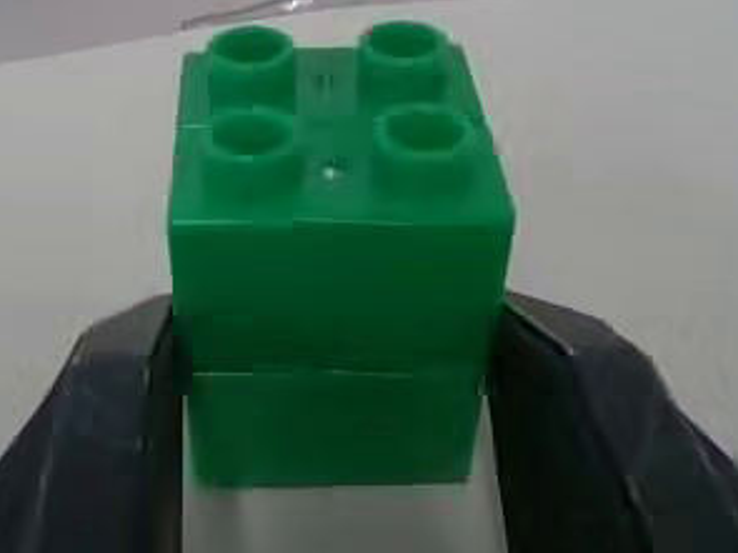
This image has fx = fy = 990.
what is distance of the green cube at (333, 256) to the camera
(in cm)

8.9 centimetres

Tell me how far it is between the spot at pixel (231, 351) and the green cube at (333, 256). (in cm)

1.6 centimetres

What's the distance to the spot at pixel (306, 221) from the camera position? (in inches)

3.4 inches

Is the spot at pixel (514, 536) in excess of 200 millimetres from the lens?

no

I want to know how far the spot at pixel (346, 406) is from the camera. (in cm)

10.3 centimetres

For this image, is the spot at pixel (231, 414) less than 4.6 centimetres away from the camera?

no

